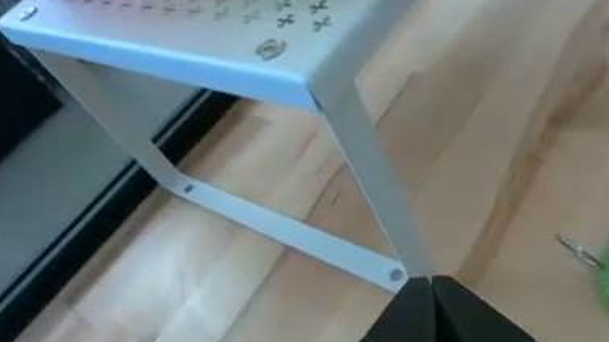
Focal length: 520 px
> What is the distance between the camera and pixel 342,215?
29.4 centimetres
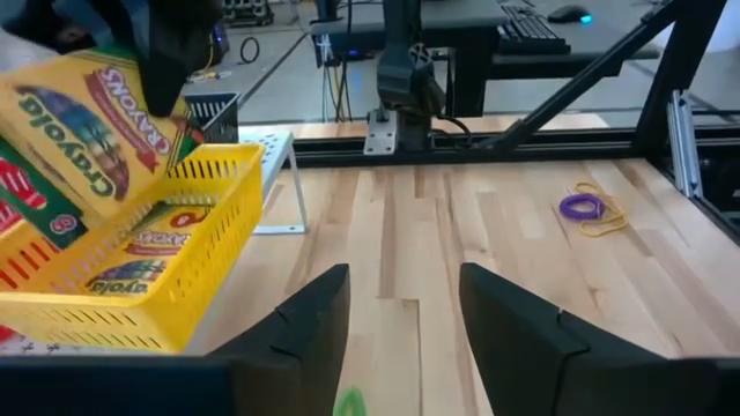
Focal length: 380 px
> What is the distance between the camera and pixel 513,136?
57.9 centimetres
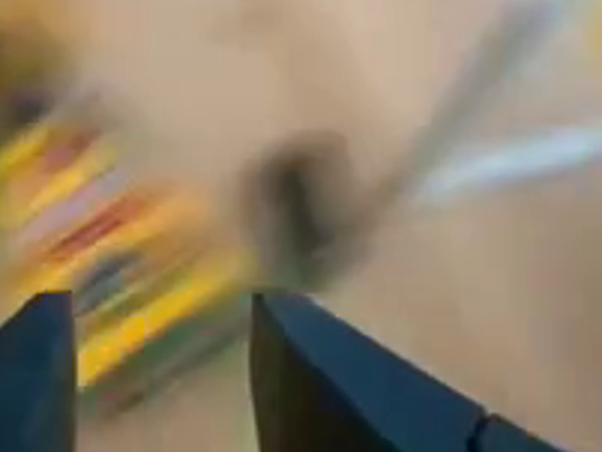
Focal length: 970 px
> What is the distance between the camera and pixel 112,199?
36.0 centimetres
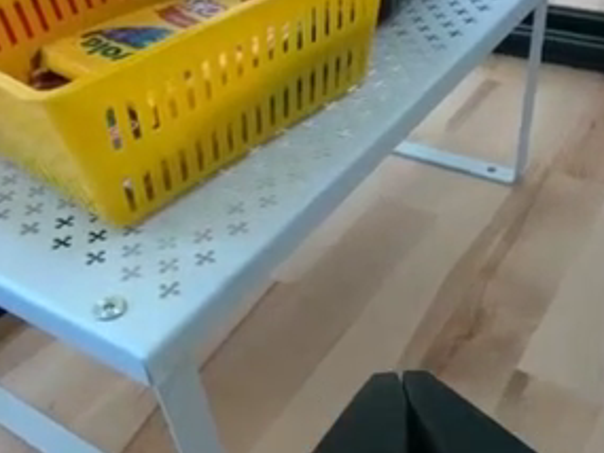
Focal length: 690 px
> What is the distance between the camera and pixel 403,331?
36.1 centimetres
